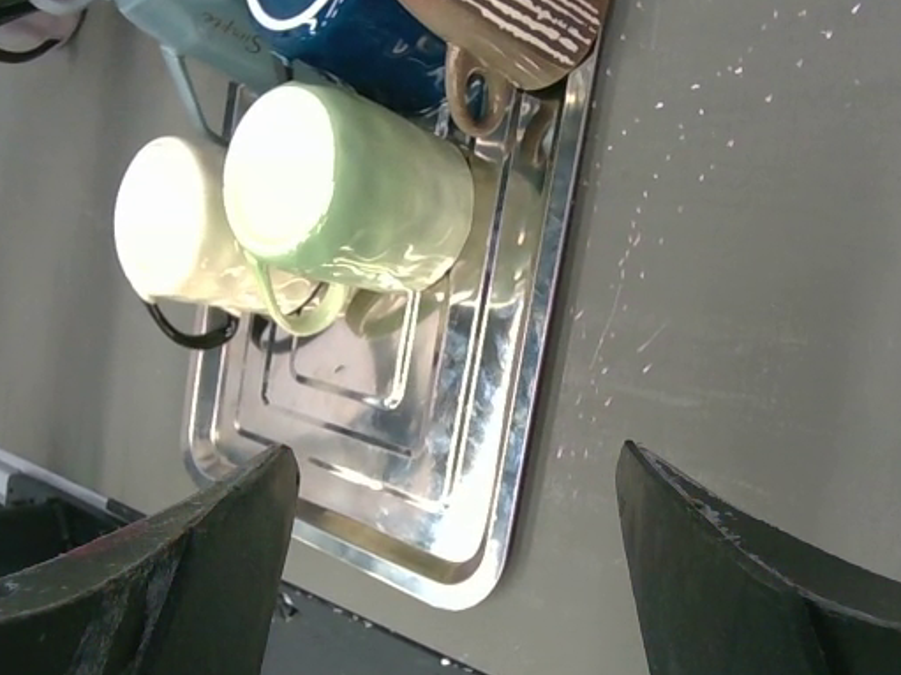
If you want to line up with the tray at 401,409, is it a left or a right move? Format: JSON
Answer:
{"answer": "left"}
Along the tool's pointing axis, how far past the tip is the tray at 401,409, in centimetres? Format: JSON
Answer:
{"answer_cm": 13.8}
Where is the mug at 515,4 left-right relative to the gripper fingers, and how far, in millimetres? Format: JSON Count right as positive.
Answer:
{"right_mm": 20}
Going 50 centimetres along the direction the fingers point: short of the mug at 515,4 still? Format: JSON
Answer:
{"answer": false}
